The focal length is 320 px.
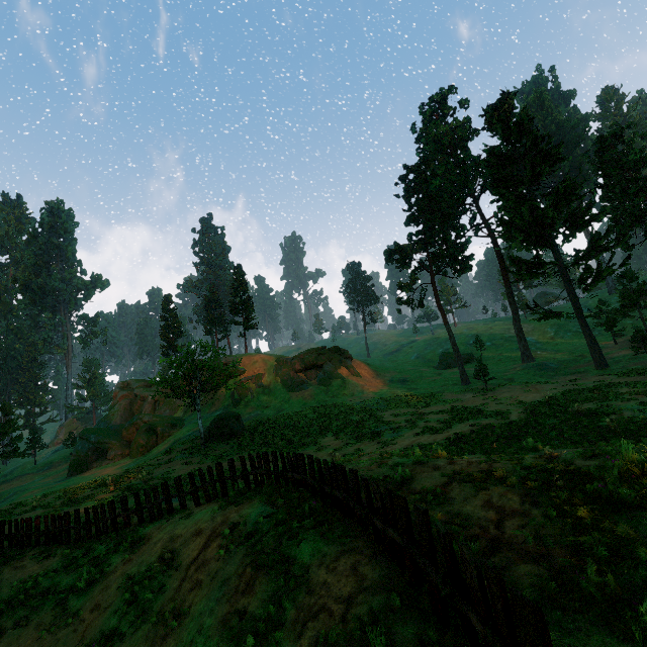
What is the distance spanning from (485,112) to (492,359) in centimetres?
3321

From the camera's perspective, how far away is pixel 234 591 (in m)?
6.64

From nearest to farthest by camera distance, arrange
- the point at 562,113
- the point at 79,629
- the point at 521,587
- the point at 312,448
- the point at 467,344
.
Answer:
1. the point at 521,587
2. the point at 79,629
3. the point at 312,448
4. the point at 467,344
5. the point at 562,113

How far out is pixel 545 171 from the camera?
32.6 meters

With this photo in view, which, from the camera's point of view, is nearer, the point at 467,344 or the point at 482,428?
the point at 482,428

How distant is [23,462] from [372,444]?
255ft

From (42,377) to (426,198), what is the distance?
8403 centimetres

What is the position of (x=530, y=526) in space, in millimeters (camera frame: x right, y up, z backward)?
(3510, -3441, -5492)

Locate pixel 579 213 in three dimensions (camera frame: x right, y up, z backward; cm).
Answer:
(2681, 1148, -3384)

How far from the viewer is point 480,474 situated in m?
7.71

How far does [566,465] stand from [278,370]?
43598mm

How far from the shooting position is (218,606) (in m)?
6.62

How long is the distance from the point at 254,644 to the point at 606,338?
2458 inches

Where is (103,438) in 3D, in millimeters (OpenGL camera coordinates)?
(-27294, -14243, -40156)

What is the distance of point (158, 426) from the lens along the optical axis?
40.5m

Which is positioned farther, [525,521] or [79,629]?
[79,629]

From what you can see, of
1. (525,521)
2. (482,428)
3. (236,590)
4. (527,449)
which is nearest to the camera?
(525,521)

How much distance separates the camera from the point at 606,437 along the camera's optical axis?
13211 mm

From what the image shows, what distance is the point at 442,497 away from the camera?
22.8 feet

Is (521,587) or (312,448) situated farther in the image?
(312,448)

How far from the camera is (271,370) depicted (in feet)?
160

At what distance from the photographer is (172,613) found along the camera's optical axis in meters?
7.40

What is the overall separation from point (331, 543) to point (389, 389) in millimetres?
36779
